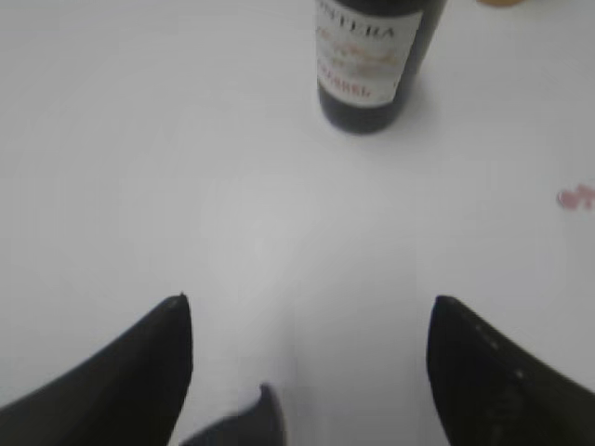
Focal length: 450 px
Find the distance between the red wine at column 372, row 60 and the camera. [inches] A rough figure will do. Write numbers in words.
Eight inches.
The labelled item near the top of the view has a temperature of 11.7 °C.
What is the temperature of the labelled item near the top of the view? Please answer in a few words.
11.7 °C
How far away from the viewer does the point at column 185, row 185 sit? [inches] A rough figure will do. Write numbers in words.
Eleven inches.
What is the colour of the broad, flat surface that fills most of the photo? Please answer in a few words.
White or light grey
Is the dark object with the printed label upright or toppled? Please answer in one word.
Upright
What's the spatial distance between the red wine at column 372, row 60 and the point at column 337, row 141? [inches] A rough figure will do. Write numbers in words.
Three inches.
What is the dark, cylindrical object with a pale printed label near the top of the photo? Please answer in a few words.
A bottle, probably of wine
